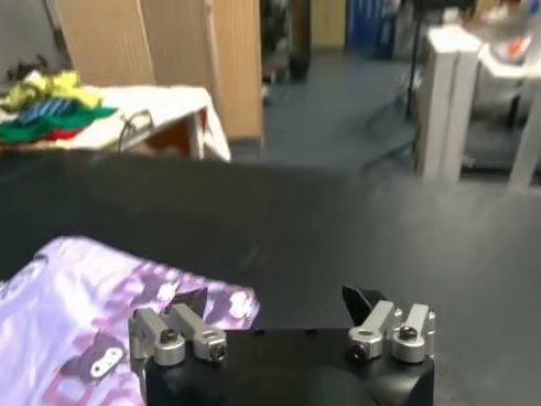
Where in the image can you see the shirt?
(36, 324)

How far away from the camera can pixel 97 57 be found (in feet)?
6.457

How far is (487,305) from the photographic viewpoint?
0.956ft

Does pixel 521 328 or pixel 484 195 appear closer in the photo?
pixel 521 328

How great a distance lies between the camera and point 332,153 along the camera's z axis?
2209mm

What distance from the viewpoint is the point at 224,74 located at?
90.19 inches

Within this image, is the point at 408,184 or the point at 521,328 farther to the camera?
the point at 408,184

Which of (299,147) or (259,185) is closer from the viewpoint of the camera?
(259,185)

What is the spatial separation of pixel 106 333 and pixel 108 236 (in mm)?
158

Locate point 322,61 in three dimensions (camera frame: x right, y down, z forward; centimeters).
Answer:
(56.0, -153.4, 397.3)

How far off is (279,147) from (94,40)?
121.5cm

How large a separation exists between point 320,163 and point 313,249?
5.894 feet

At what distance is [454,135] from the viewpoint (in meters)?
1.193

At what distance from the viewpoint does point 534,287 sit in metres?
0.300

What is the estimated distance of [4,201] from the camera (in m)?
0.530

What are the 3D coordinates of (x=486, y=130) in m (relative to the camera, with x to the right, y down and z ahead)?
(1.295, -0.432, 2.209)

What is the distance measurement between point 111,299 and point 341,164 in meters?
1.866

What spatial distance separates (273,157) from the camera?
7.424 ft
